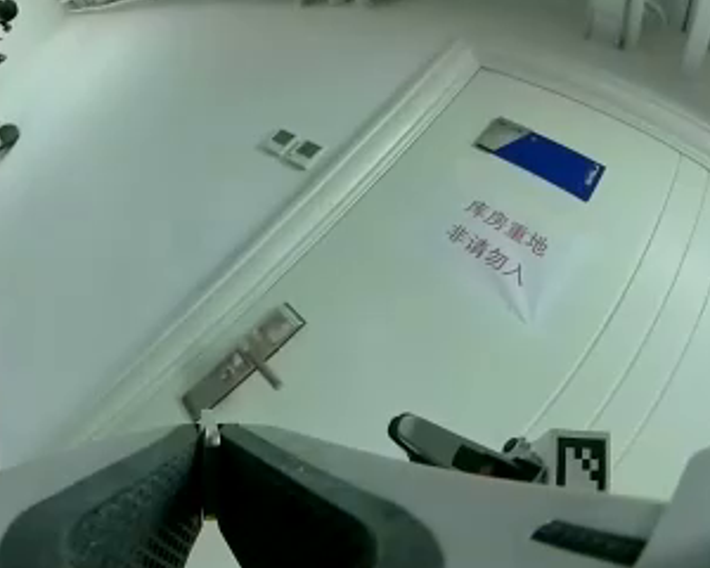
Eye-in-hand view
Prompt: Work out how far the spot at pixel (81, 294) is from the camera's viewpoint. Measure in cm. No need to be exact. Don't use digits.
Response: Ninety-four centimetres

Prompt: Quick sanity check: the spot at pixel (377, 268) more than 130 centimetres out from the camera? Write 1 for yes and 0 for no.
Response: 0

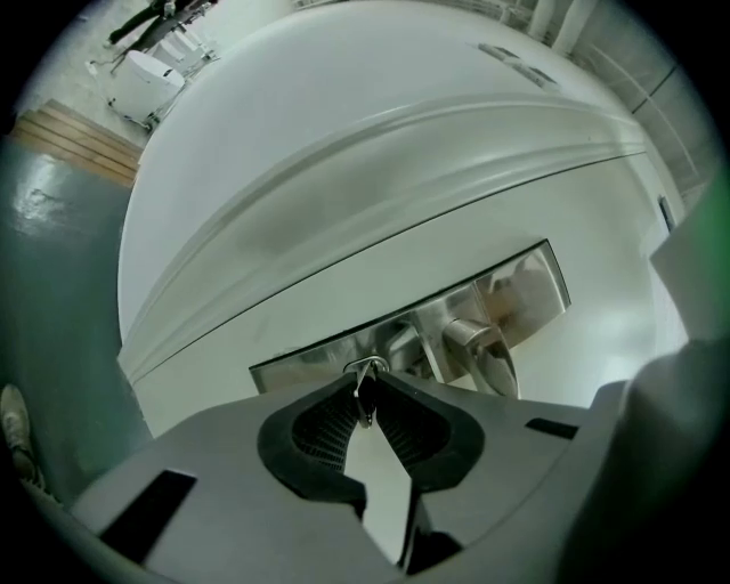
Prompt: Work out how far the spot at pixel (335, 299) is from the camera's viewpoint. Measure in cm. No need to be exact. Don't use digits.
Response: Fourteen centimetres

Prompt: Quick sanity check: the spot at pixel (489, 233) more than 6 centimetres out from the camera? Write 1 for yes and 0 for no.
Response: 1

